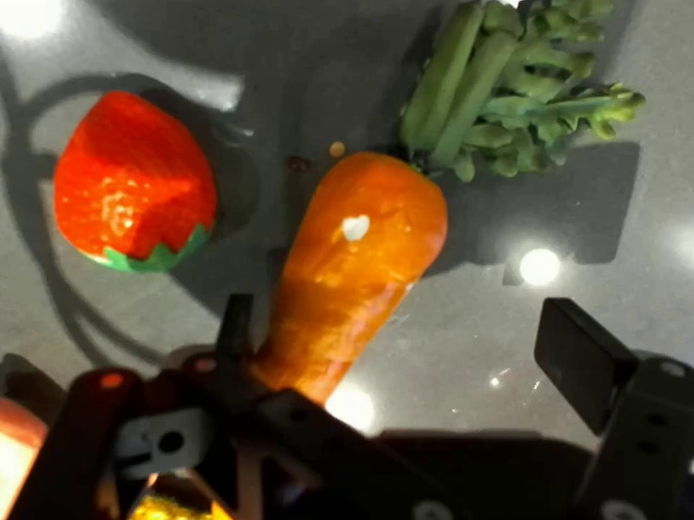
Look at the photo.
[INFO] the strawberry located at (x=134, y=174) camera depth: 131 millimeters
[INFO] the carrot located at (x=358, y=268) depth (from camera): 146 millimeters
[INFO] camera range to the point at (x=544, y=162): 170 millimeters
[INFO] camera range to the point at (x=468, y=388): 222 millimeters
[INFO] the point at (x=554, y=112) range from camera: 169 millimeters
[INFO] the point at (x=593, y=104) distance to camera: 173 millimeters
